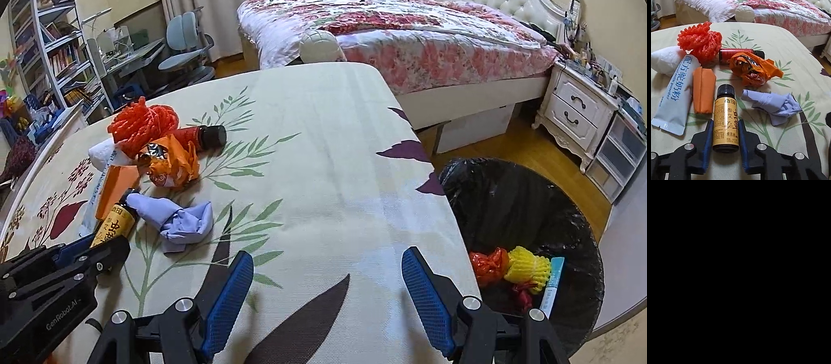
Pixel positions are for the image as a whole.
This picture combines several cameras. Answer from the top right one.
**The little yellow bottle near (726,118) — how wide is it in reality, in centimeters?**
2 centimeters.

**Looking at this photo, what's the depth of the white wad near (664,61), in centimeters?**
14 centimeters.

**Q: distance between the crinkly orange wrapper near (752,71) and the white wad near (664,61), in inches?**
4 inches.

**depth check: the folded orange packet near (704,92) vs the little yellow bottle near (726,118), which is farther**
The folded orange packet.

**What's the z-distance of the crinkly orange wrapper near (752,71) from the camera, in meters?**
0.14 meters.

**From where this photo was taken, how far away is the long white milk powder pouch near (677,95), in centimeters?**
13 centimeters.

